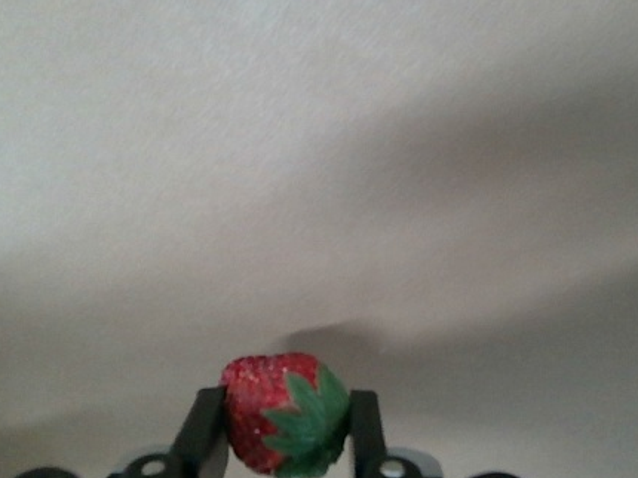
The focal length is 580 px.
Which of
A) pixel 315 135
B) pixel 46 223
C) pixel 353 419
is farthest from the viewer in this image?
pixel 46 223

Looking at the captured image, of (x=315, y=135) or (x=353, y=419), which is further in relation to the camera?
(x=315, y=135)

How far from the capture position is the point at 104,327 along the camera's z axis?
0.200 metres

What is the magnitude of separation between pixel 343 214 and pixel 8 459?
0.561ft

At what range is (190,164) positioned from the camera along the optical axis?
175 millimetres

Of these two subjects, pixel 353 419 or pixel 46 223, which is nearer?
pixel 353 419

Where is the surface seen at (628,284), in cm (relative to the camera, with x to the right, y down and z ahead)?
(8.5, 1.2, 15.5)

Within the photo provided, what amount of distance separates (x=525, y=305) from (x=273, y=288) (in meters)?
0.075

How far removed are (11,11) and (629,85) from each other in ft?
0.590

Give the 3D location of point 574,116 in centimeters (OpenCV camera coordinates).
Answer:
(6.7, -3.2, 14.6)

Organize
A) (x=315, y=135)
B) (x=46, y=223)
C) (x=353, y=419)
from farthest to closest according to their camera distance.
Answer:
(x=46, y=223) > (x=315, y=135) > (x=353, y=419)

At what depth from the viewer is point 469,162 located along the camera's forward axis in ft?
0.512

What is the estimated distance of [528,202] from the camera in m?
0.156

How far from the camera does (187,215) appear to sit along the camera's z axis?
0.592 feet

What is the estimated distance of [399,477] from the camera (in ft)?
0.380

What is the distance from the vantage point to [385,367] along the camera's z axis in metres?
0.180

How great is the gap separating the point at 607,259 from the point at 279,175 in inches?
3.72

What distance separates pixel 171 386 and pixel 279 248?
0.067 meters

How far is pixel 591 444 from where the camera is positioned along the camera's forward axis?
0.560ft

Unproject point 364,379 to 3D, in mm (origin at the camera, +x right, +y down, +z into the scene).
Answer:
(14, 44, 183)

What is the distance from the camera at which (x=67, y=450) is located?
221 mm

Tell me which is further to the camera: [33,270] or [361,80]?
[33,270]

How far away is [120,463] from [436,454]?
113 mm
